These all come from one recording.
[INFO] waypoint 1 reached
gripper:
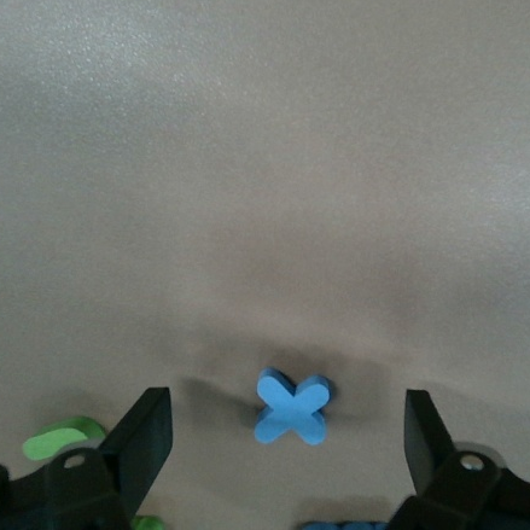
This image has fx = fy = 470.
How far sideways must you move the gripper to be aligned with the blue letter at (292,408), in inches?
right: 0.1 inches
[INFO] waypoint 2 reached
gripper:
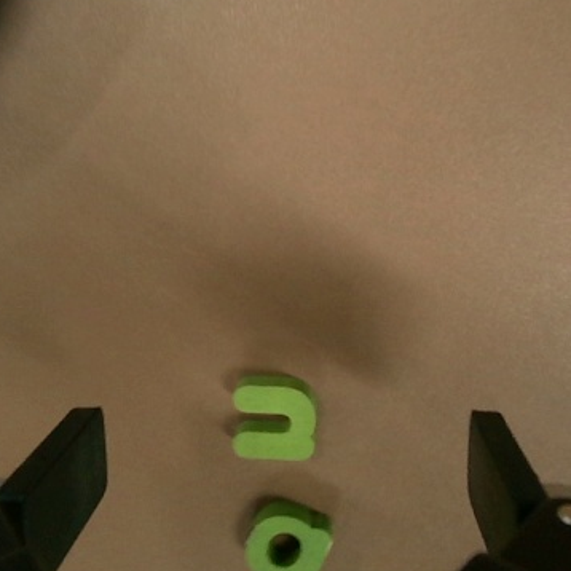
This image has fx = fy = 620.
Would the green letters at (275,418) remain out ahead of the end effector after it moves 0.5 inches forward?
yes
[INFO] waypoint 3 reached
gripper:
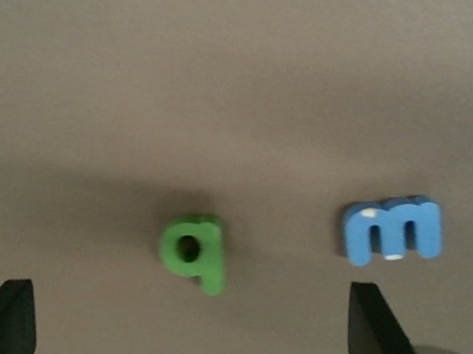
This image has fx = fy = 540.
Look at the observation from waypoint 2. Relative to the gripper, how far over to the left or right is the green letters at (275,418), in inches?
left: 0.2 inches
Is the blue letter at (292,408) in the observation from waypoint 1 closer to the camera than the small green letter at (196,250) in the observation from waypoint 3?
yes
